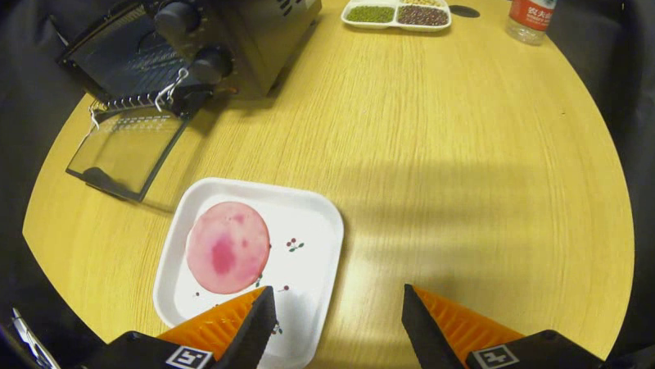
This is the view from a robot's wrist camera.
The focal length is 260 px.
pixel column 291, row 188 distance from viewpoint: 0.206 m.
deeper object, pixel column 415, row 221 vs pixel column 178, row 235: Pixel column 178, row 235.
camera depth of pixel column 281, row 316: 0.154 m.
